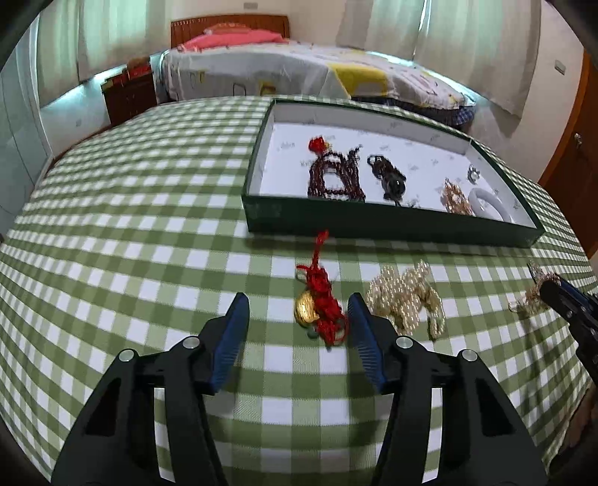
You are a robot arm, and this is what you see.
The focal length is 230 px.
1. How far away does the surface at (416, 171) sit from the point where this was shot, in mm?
237 millimetres.
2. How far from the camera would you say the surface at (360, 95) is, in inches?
19.2 inches.
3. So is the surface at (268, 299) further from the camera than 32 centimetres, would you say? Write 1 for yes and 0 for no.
0
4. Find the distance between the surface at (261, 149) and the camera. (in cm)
19.1 centimetres.
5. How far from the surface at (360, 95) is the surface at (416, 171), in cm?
38.5 centimetres.
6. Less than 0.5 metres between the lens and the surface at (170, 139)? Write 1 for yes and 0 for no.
1
